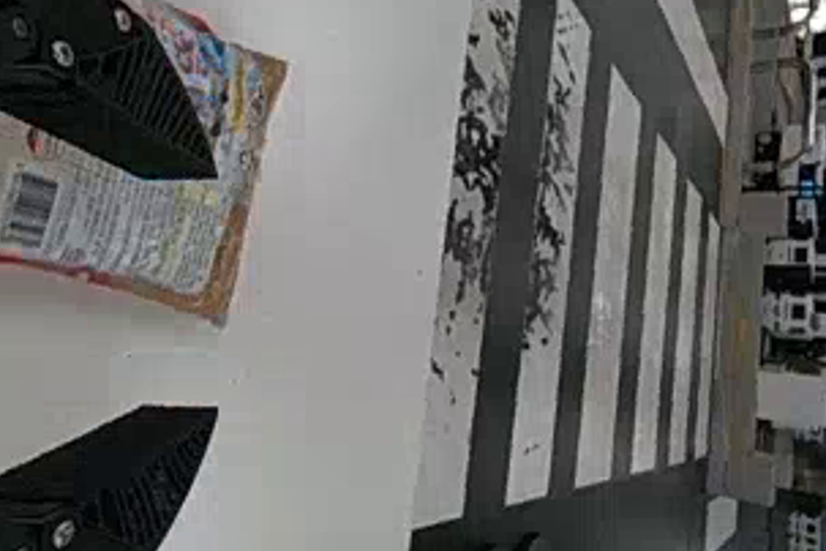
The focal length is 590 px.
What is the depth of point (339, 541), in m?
0.484
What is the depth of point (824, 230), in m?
8.568
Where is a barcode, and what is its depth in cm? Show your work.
Pixel: (28, 216)
Endpoints: (20, 243), (39, 177)
Size in pixels = sqrt((39 - 20)^2 + (243 - 177)^2) = 69 px
Physical size: about 3.0 cm
Distance from the camera = focal length * physical size / size in pixels = 590 * 3.0 / 69 = 25.7 cm
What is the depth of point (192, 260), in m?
0.328
